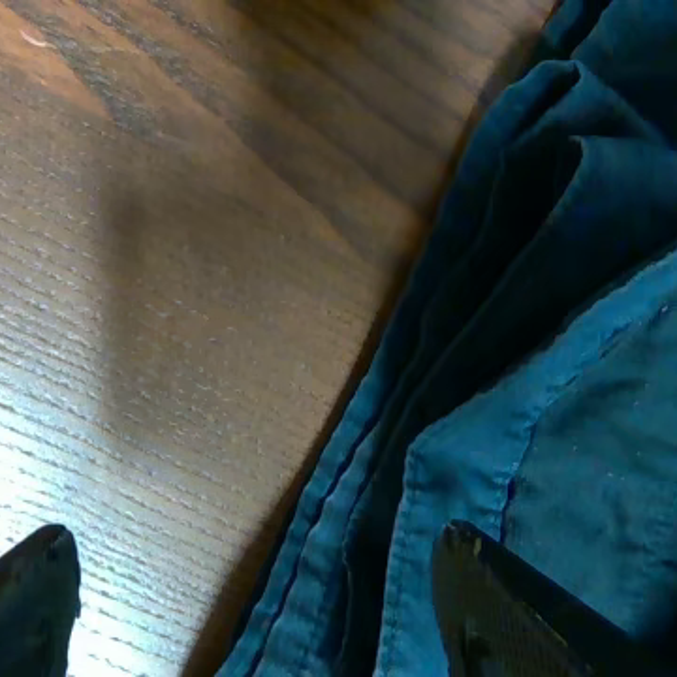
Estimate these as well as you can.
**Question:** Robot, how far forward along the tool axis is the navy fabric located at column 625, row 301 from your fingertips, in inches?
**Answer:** 2.6

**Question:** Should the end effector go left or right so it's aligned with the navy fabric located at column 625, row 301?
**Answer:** right

